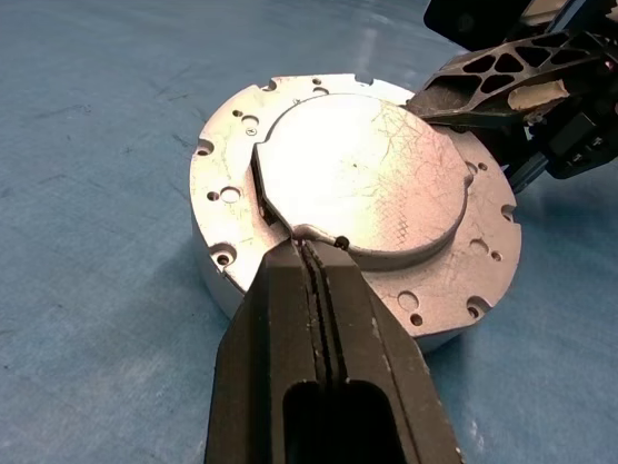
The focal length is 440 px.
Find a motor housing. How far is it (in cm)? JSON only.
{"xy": [239, 247], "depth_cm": 10.9}
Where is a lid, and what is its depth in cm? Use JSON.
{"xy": [367, 176], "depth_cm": 11.8}
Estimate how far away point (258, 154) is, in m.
0.12
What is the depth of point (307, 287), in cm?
7.8
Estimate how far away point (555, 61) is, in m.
0.15
